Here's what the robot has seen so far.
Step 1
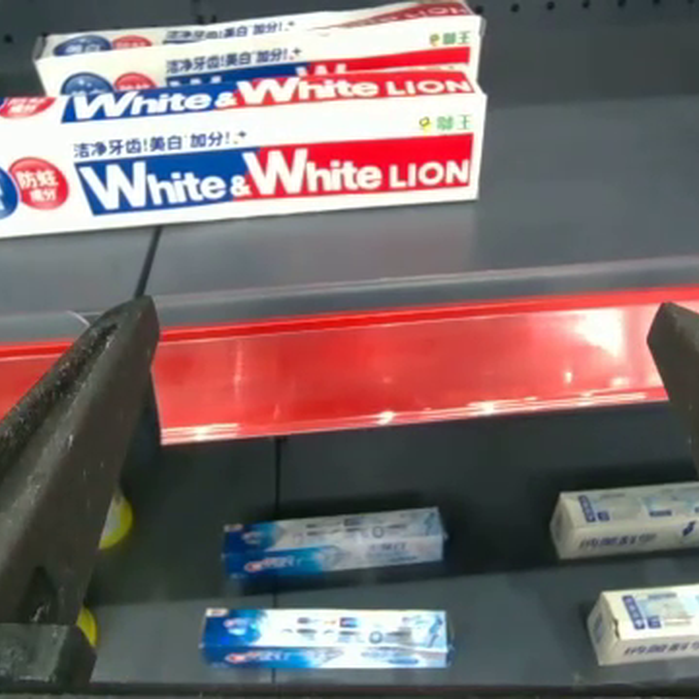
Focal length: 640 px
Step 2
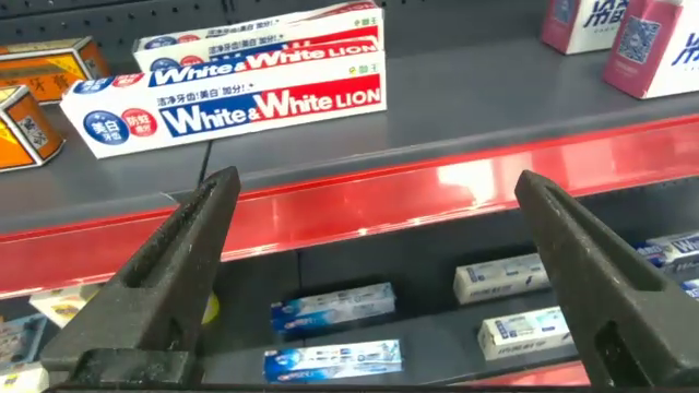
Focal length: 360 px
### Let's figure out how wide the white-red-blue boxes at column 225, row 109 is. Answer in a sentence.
It's about 5.0 centimeters across.

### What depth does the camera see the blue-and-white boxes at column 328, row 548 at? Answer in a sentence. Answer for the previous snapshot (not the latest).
The blue-and-white boxes at column 328, row 548 sit about 58.6 centimeters away.

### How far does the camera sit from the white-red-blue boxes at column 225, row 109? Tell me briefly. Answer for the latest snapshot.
About 24.4 centimeters.

